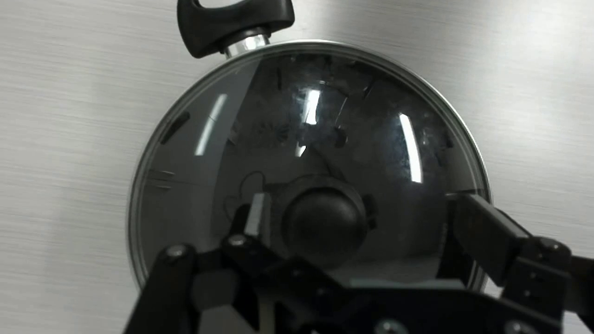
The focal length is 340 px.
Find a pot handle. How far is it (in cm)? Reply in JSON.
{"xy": [231, 25], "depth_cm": 24.2}
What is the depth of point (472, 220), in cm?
14.7
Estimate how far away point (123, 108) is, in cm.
34.5
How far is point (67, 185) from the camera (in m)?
0.340
